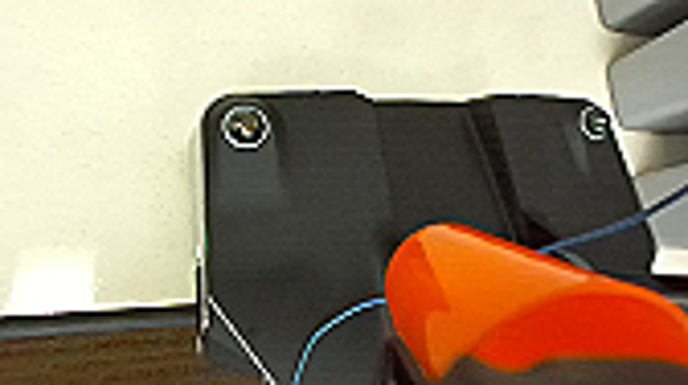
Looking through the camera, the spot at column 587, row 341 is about 95 millimeters away.
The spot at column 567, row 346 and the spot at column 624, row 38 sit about 1250 millimeters from each other.
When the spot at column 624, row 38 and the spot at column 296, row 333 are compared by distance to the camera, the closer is the spot at column 296, row 333.
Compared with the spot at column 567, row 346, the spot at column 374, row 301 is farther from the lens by 324 millimeters.
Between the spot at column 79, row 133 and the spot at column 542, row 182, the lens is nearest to the spot at column 542, row 182.
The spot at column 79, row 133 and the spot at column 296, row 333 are 579 millimeters apart.
